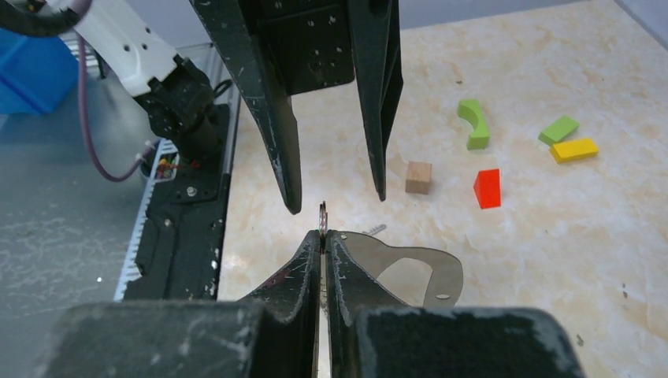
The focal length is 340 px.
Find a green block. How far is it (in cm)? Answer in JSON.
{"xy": [564, 126], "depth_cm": 46.5}
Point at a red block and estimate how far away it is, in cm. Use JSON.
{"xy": [488, 181], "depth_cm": 41.8}
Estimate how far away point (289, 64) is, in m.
0.173
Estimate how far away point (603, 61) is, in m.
0.546
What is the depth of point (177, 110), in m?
0.423
